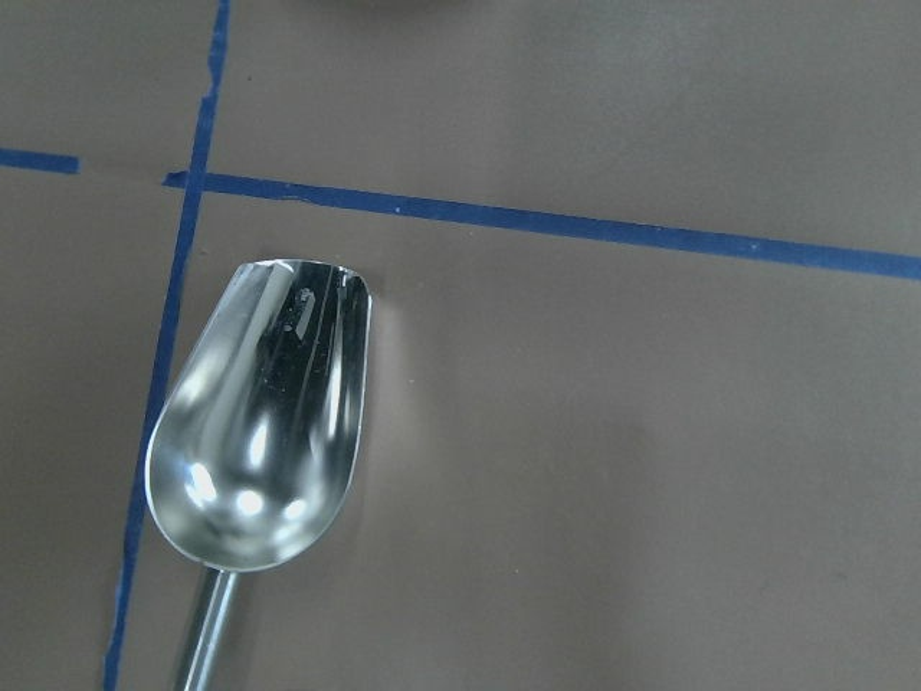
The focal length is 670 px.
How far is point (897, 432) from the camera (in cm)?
29.4
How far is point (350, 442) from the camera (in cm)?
32.7
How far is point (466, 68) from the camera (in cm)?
33.5
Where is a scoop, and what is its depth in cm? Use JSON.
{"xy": [253, 439], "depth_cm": 31.5}
